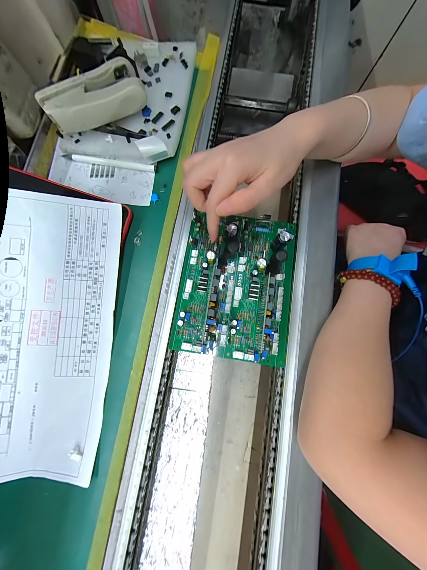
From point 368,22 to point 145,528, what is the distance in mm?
994

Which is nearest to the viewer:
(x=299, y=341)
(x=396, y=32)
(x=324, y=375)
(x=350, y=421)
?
(x=350, y=421)

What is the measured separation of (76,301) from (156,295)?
0.292 feet

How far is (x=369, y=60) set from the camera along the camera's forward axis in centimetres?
47.0

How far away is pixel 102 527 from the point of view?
18.7cm

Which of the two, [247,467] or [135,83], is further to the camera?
[247,467]

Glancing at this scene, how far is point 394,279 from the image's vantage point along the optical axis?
0.215 metres

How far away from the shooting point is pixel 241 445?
0.309 metres

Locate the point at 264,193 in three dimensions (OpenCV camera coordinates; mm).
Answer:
(46, -82, 177)

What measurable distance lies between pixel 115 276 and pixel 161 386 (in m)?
0.137

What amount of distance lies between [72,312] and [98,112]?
9.28 inches

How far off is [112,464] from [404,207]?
30.03 inches

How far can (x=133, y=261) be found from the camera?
0.241 metres

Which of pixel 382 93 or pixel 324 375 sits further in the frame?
pixel 382 93

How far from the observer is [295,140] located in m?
0.183

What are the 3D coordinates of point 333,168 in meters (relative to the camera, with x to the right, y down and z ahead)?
(0.157, -0.152, 0.260)

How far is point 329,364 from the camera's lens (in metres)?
0.187

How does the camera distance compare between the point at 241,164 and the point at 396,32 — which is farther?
the point at 396,32

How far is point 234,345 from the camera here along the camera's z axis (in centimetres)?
23.4

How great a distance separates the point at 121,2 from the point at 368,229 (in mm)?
511

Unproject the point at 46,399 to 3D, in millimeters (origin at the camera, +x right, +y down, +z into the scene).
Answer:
(-178, 121, 212)

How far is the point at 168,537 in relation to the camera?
0.283 m

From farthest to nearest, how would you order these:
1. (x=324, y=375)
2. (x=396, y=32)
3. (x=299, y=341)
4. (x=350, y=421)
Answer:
(x=396, y=32), (x=299, y=341), (x=324, y=375), (x=350, y=421)
